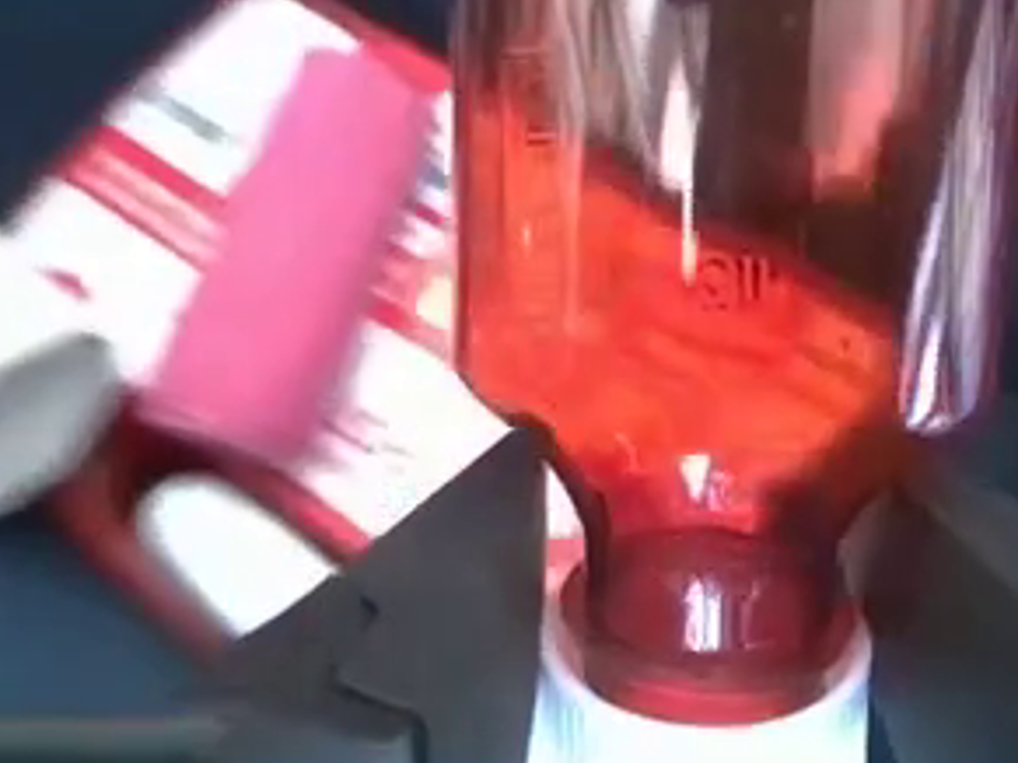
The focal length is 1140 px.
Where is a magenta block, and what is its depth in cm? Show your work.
Location: (288, 218)
Edge pixels: (217, 449), (385, 64)
Span in pixels = √((385 − 217)² + (449 − 64)²) = 420 px
True span ≈ 11.6 cm
Depth = focal length × true span / span in pixels = 1140 × 11.6 / 420 = 31.5 cm
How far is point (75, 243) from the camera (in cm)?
32.6
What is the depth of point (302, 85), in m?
0.317
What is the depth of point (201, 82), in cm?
34.0
